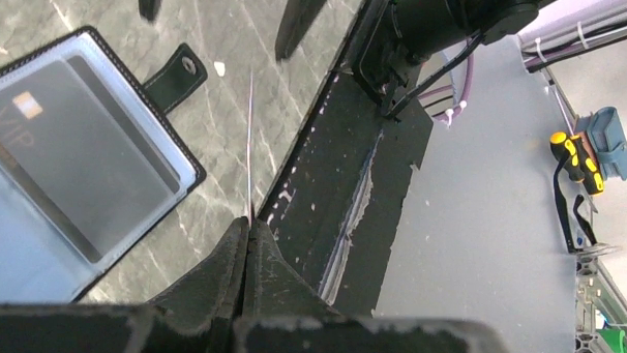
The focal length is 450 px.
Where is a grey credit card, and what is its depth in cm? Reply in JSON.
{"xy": [54, 127], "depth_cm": 20.6}
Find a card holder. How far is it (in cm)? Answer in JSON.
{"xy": [2, 192], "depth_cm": 18.6}
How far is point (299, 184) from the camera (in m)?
0.316
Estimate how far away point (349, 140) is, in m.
0.361
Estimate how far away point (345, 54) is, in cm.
38.1
